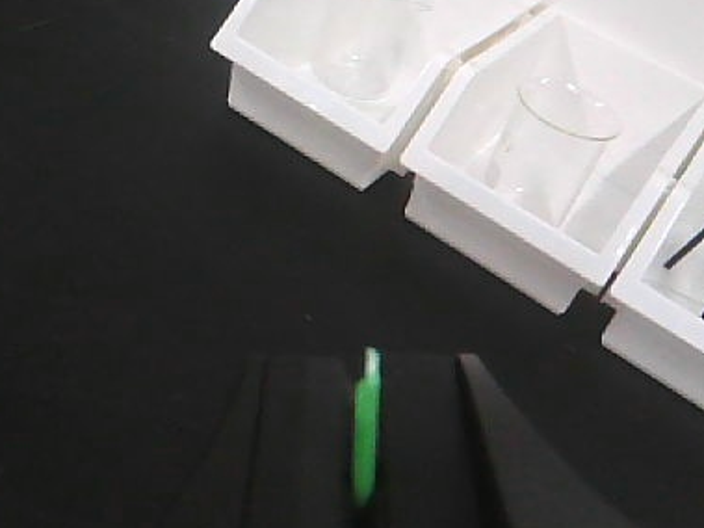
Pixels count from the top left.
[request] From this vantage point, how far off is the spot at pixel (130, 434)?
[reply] 45.5cm
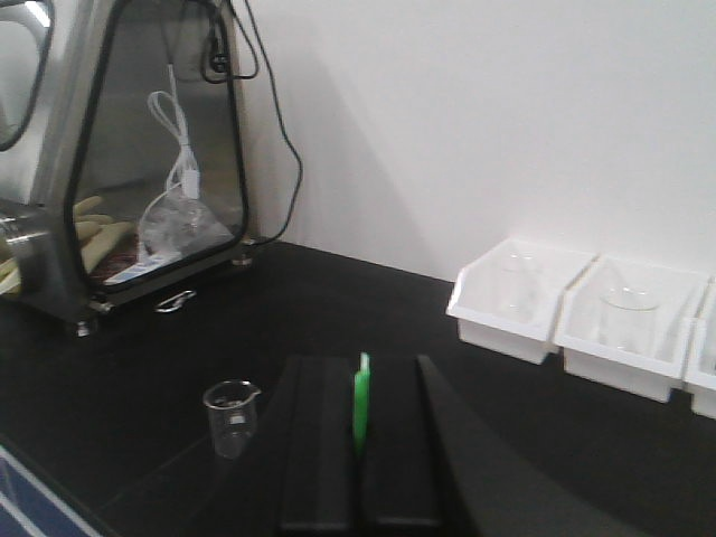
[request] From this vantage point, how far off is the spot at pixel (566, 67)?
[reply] 87.0cm
